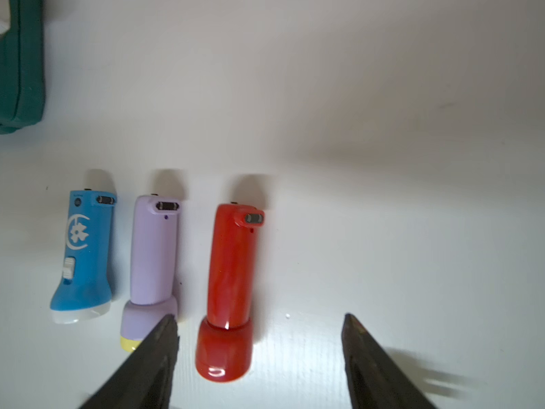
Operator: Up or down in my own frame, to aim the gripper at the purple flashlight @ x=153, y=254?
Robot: Shift down.
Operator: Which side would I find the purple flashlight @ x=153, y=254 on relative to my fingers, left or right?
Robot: Easy: left.
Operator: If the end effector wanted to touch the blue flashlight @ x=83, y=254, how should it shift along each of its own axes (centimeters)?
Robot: Shift 17.2 centimeters to the left, 5.5 centimeters down and 11.1 centimeters forward.
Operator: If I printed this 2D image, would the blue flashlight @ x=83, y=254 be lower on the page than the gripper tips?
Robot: No.
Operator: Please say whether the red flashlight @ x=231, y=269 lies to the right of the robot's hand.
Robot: No.
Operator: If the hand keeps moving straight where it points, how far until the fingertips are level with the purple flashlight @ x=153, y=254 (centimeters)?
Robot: About 9.5 centimeters along the axis.
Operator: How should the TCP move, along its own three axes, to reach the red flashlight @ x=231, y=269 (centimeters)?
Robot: Measured from the fingertips in the gripper's frame, the red flashlight @ x=231, y=269 lies 2.3 centimeters to the left, 3.6 centimeters down and 7.3 centimeters forward.
